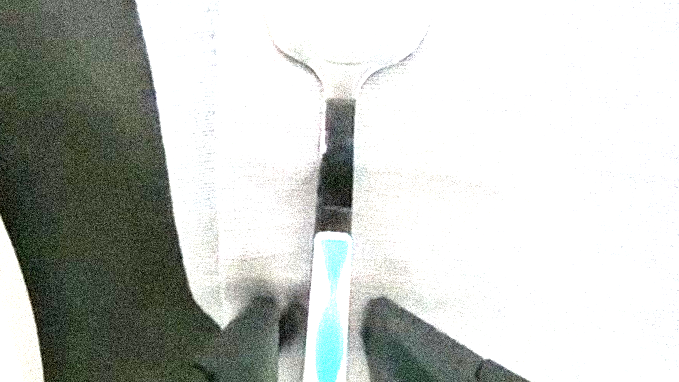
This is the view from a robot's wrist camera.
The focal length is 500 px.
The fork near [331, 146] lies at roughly 9.5 centimeters from the camera.
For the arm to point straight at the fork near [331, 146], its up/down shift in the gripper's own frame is 3.9 centimeters up.
